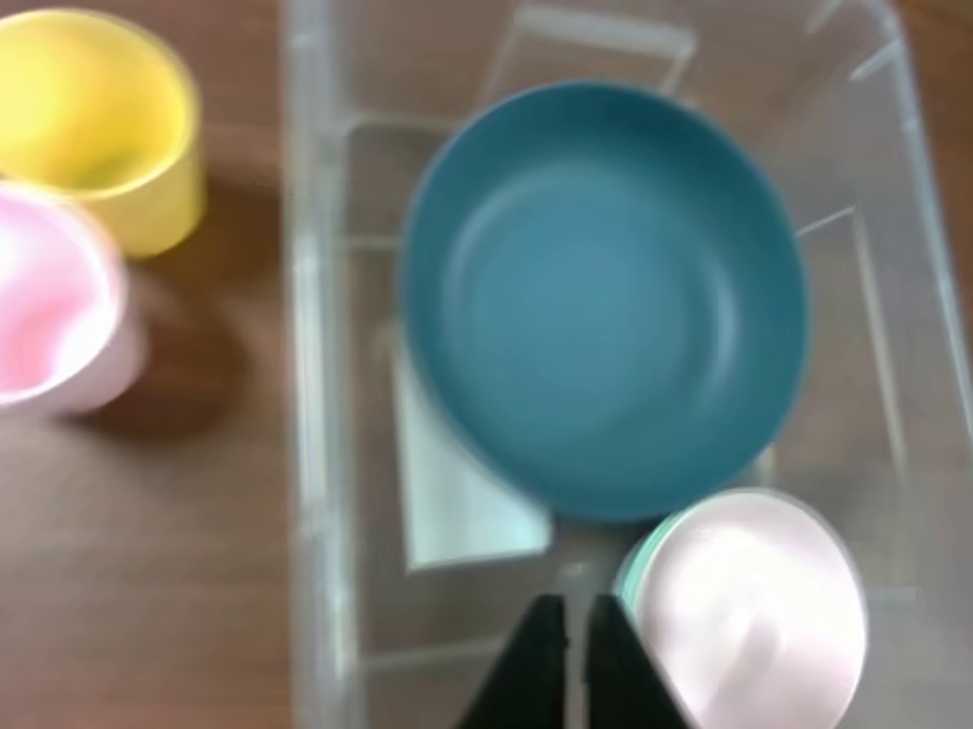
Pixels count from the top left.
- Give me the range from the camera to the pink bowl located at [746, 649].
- 35.9 centimeters
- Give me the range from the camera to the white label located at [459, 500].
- 34.6 centimeters
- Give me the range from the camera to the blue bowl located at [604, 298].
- 36.7 centimeters
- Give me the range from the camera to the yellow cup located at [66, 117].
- 28.3 centimeters
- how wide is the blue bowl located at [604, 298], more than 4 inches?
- Yes
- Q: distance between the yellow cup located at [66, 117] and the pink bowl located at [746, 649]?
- 39.7 centimeters
